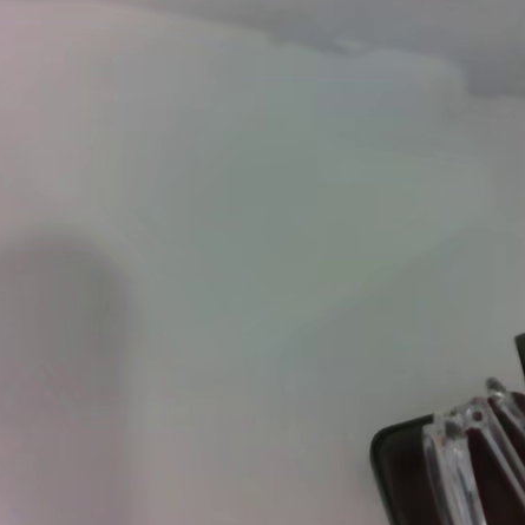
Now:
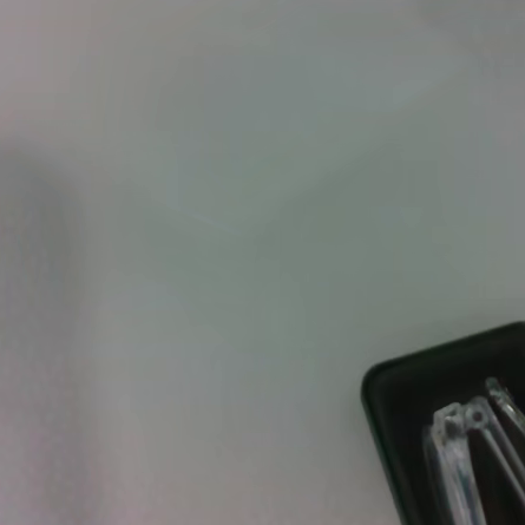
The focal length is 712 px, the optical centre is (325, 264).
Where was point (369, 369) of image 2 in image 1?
[378, 433]
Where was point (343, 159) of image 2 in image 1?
[356, 248]
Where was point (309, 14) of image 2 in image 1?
[328, 126]
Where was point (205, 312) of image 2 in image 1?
[232, 380]
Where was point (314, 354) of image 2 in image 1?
[327, 420]
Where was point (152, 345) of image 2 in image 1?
[184, 409]
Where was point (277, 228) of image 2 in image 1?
[297, 307]
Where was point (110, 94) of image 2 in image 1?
[155, 192]
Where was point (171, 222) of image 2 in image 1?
[204, 301]
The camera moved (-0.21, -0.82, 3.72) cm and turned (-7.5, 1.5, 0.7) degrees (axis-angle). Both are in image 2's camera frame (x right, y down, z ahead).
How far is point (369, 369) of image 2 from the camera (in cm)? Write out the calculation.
Same point in image 1: (378, 433)
Lens distortion: small
Corrected for the turn = (378, 433) rotated by (7.5, -1.5, -0.7) degrees = (360, 336)
Parallax in y = 336 - 369 = -33 px
Pixels from centre = 336 - 264 = 72 px
Depth = (focal length * move down - pixels from centre * move ahead) / parallax = (712 * (-0.82) - 72 * 3.72) / (-33) = (-583.84 - 267.84) / (-33) = -851.68 / (-33) = 25.8 cm
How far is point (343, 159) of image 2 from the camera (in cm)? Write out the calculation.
Same point in image 1: (356, 248)
Lens distortion: small
Corrected for the turn = (356, 248) rotated by (7.5, -1.5, -0.7) degrees = (337, 154)
Parallax in x = 337 - 343 = -6 px, too small to triangulate
Estimated depth ~ 29.5 cm
